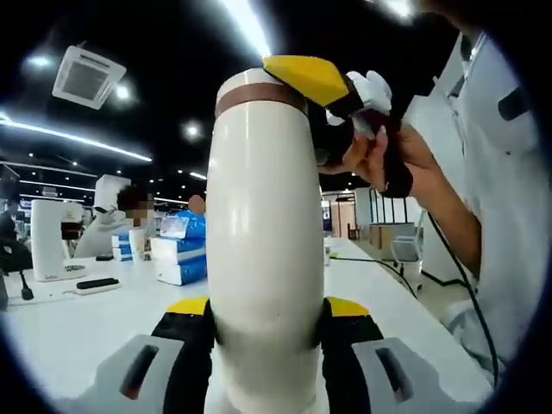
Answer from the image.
depth to point (410, 134) - 13.7 cm.
